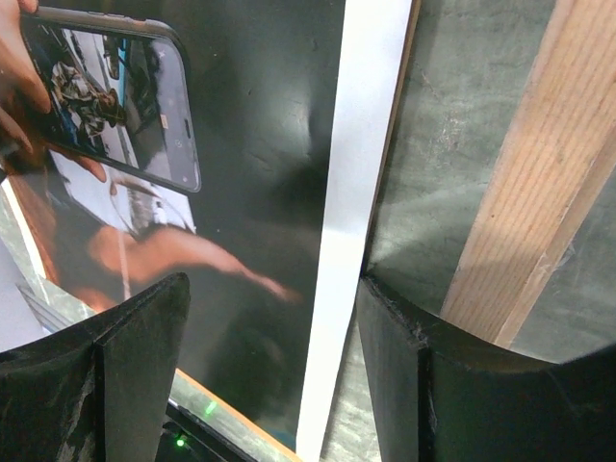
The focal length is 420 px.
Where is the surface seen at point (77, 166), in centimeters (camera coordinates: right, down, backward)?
(-12.9, -3.6, -22.7)

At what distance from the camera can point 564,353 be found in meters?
0.123

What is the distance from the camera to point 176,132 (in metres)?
0.162

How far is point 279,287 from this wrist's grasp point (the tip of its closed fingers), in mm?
33

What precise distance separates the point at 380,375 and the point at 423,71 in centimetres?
7.9

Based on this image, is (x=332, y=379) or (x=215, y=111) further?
(x=332, y=379)

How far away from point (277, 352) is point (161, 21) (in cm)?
15.7

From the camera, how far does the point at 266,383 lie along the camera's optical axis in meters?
0.243

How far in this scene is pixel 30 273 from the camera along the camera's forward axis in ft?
1.449

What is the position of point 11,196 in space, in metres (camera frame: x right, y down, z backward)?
(-0.242, -0.028, -0.326)

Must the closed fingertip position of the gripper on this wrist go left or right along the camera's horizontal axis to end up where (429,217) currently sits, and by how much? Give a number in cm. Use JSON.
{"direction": "right", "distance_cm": 4.8}

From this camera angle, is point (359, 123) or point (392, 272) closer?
point (359, 123)

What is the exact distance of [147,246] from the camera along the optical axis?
0.759 feet

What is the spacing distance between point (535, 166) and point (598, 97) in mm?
19

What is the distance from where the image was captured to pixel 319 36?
109mm

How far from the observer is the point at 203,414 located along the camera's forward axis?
0.359 m

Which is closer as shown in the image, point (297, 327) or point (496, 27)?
point (496, 27)

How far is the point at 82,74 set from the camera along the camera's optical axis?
177mm

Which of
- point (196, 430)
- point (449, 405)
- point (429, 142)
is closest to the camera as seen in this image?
point (449, 405)

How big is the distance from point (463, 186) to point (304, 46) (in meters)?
0.056

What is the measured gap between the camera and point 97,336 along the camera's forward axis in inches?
3.35

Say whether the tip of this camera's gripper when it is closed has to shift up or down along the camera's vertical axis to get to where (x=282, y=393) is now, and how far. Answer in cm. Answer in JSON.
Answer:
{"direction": "down", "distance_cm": 7.4}

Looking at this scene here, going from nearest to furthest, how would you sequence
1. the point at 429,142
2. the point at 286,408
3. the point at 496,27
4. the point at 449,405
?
the point at 449,405 → the point at 496,27 → the point at 429,142 → the point at 286,408

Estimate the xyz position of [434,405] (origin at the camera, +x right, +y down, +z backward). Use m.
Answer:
(0.022, 0.030, -0.073)

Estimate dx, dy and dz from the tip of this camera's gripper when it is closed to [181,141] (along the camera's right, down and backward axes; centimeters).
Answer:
(-3.8, -5.3, -1.5)

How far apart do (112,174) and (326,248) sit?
127 millimetres

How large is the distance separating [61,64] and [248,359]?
17.7cm
